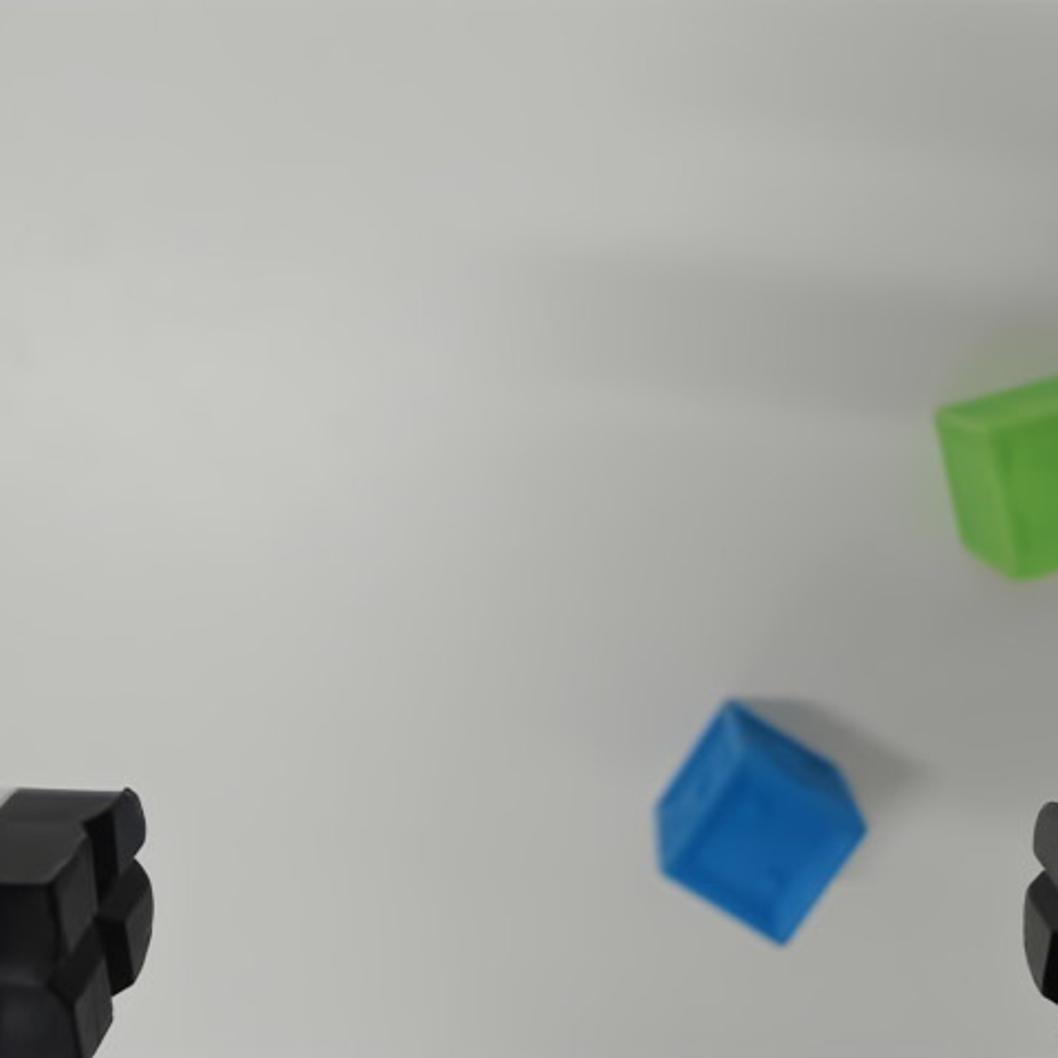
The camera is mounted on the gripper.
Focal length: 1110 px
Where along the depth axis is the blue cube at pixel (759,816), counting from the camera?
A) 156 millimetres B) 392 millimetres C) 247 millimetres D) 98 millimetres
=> B) 392 millimetres
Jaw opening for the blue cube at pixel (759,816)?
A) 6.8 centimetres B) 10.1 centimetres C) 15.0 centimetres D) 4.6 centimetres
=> A) 6.8 centimetres
